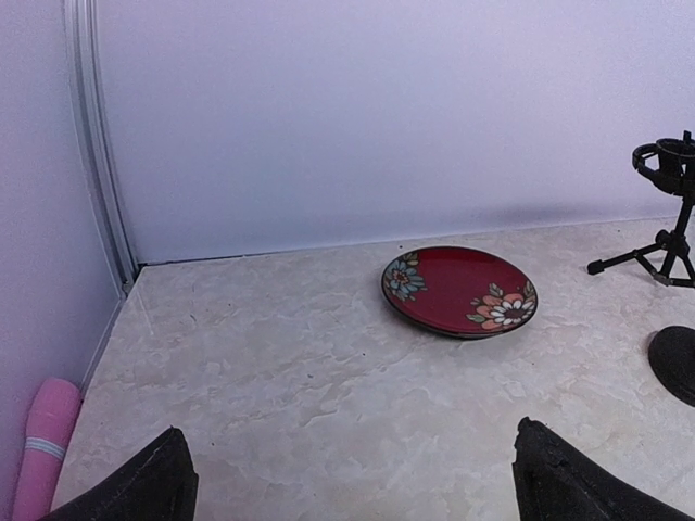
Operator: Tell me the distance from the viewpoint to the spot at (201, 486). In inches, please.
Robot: approximately 8.0 in
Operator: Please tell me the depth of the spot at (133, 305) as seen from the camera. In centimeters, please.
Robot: approximately 37.6 cm
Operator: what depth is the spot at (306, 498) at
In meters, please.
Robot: approximately 0.202 m
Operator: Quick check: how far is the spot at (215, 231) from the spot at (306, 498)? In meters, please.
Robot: approximately 0.367 m
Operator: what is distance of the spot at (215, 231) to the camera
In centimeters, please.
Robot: approximately 48.3 cm
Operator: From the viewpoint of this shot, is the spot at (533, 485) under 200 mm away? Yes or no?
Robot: yes
